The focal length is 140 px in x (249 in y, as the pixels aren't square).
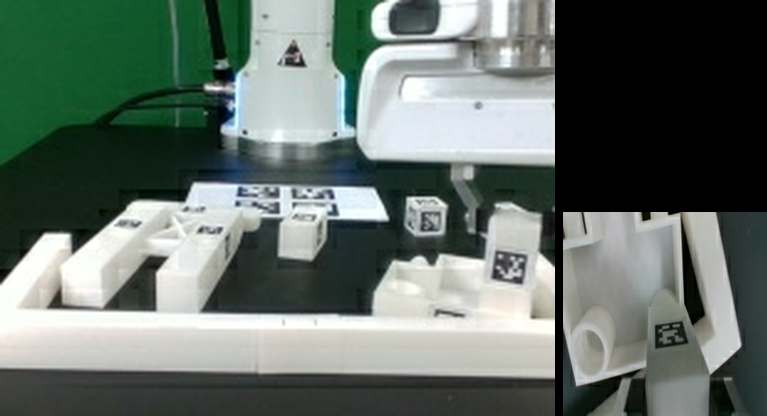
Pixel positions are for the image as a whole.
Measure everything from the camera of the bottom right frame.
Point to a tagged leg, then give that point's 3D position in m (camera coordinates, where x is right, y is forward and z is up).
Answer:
[671, 335], at (0.003, 0.094, -0.008)

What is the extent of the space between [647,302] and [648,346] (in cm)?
6.3

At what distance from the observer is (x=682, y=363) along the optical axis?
0.076m

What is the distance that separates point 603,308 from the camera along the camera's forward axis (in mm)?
143

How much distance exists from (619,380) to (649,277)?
76 millimetres

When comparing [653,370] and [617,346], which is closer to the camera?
[653,370]

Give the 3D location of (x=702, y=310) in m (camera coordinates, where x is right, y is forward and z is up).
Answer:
(0.040, 0.158, 0.001)

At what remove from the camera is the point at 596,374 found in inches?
5.03

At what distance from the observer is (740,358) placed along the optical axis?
174 mm

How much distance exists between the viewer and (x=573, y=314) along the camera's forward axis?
12.7 cm

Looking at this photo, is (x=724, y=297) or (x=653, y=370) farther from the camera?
(x=724, y=297)

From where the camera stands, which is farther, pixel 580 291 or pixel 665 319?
pixel 580 291

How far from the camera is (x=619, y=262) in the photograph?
13.9cm

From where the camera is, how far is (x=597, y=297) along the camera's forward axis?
5.62 inches

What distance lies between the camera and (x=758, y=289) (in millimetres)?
159

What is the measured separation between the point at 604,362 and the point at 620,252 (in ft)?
0.193

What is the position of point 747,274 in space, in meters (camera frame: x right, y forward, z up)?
(0.086, 0.154, 0.023)

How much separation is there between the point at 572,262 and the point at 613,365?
2.59 inches
